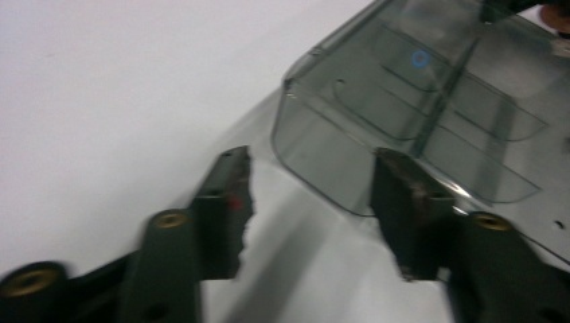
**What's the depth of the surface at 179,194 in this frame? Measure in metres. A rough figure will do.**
about 0.13 m

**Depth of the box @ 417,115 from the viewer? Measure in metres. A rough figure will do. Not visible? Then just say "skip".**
about 0.19 m

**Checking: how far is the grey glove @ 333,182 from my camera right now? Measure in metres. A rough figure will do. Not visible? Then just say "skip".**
skip

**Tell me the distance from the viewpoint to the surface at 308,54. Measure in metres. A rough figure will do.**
about 0.20 m

